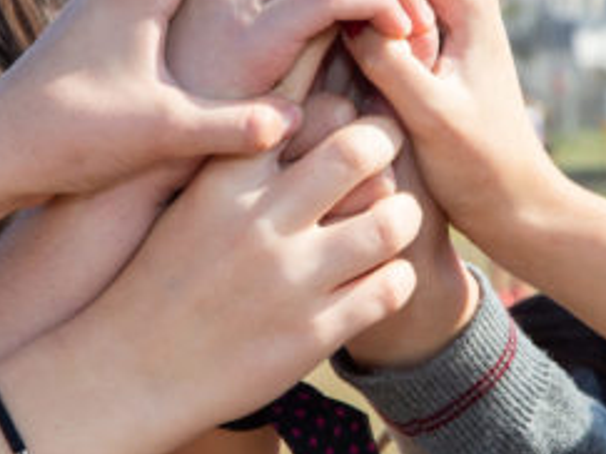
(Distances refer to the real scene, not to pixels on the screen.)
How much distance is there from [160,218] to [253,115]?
121mm

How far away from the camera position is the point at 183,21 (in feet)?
5.40

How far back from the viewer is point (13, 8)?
200 centimetres

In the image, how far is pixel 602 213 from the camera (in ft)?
5.14

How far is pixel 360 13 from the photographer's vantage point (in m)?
1.65

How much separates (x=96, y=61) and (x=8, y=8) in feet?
1.63

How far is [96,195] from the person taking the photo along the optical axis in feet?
5.26

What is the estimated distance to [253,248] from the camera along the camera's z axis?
5.08ft

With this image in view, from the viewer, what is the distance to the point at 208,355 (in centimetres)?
148

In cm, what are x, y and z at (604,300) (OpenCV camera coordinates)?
(25, 6, 154)

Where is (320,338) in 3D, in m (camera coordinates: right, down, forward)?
(0.01, 0.09, 1.52)

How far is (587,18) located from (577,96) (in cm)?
1722

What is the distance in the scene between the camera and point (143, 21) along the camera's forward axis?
61.7 inches

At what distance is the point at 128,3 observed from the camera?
1574 mm

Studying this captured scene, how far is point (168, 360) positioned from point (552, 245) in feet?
1.16

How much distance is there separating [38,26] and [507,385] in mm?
747

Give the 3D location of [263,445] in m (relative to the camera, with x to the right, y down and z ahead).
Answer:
(-0.04, 0.20, 1.73)

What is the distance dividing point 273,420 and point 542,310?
2.44 ft
